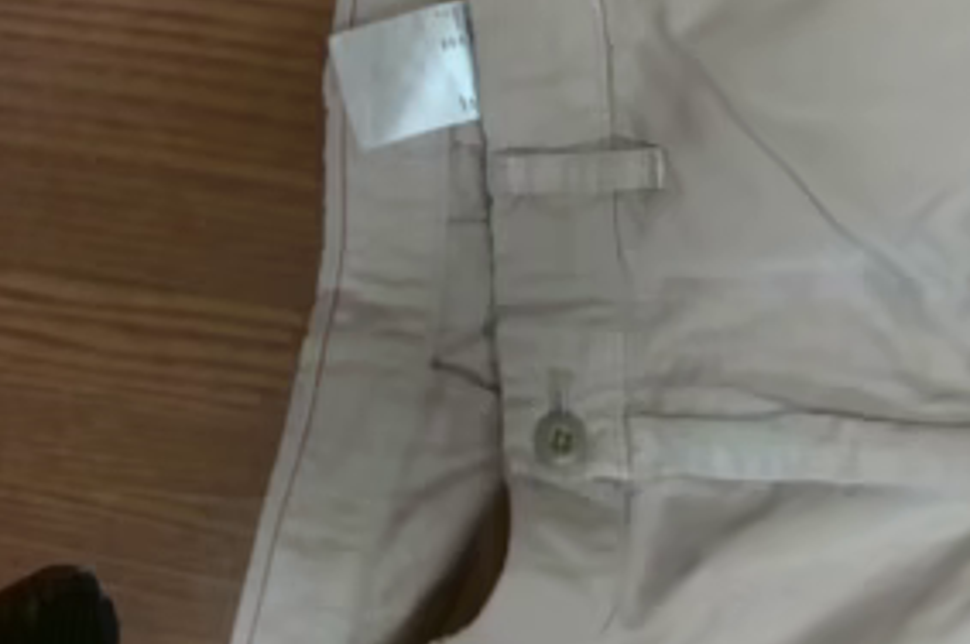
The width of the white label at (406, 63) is 41 mm.
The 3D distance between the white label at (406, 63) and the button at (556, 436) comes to 130 mm.
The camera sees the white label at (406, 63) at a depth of 350 mm.
